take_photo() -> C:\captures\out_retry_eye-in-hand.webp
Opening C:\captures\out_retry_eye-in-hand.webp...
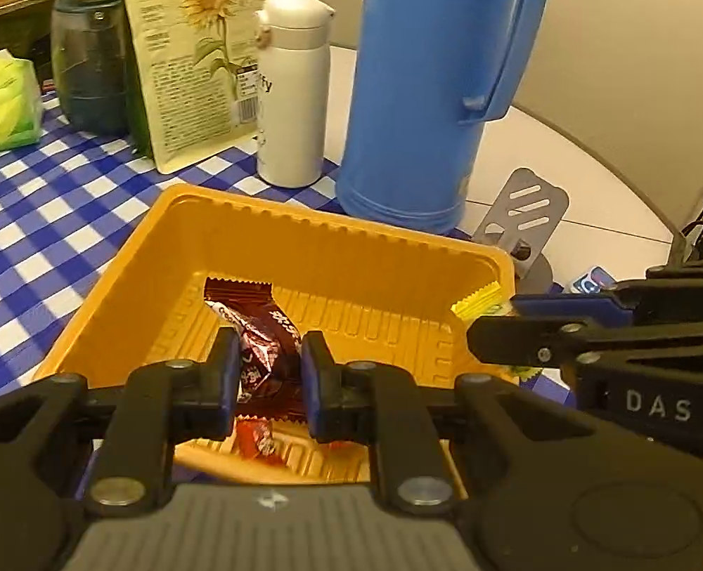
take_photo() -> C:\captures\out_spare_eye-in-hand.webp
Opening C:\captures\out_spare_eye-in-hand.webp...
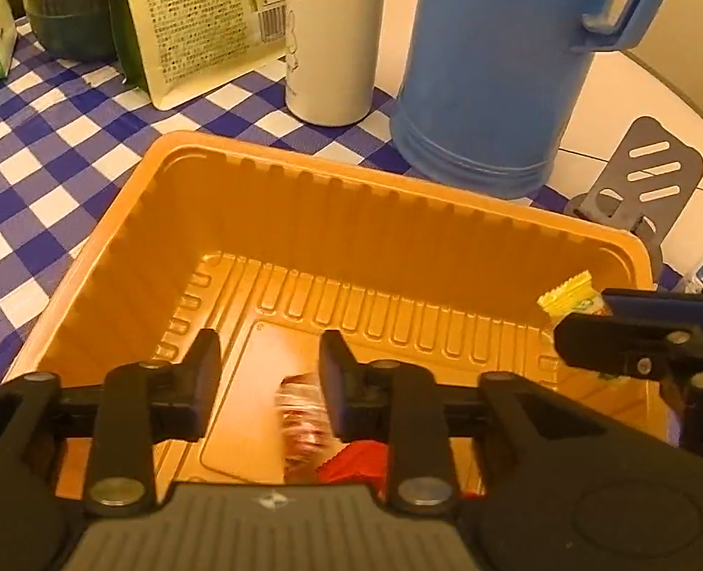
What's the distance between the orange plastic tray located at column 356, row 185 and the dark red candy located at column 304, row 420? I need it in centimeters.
11.8 centimetres
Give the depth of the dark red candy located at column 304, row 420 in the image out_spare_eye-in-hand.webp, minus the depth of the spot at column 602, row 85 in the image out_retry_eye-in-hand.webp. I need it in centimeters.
-68.8 centimetres
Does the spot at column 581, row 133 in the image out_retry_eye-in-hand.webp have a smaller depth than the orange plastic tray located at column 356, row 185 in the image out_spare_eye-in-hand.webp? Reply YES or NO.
NO
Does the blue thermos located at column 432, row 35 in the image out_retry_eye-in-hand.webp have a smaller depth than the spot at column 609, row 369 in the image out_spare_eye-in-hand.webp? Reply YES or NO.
NO
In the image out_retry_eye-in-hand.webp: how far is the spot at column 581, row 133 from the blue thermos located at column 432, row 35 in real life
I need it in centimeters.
79.8 centimetres
